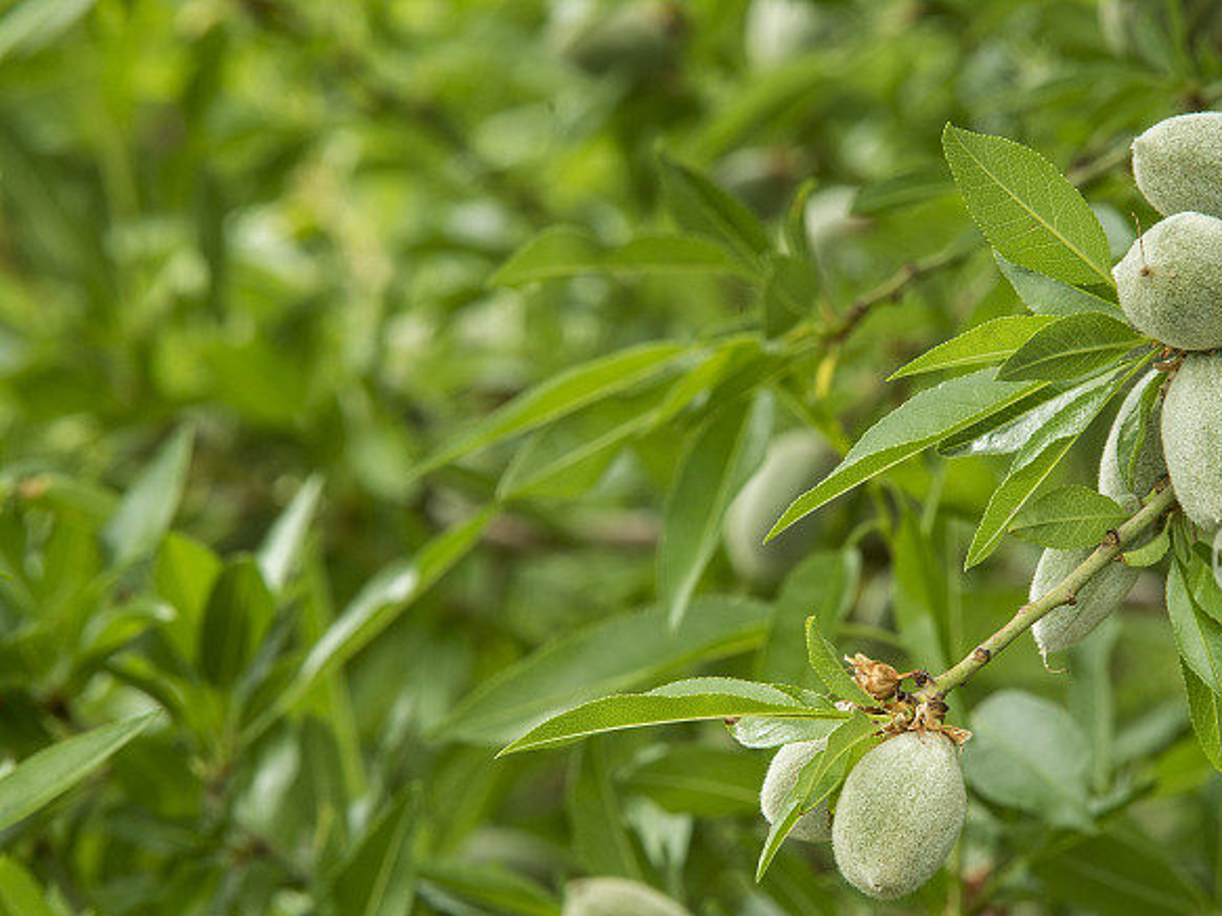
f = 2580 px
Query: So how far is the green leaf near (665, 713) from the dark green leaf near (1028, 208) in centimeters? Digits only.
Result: 11.4
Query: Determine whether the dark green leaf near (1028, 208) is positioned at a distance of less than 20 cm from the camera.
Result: No.
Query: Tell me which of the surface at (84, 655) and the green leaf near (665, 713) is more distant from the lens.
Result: surface at (84, 655)
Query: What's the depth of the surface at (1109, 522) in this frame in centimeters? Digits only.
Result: 46.2
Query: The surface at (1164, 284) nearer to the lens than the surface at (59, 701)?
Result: Yes.
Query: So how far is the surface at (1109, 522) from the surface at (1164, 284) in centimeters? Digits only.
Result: 4.4
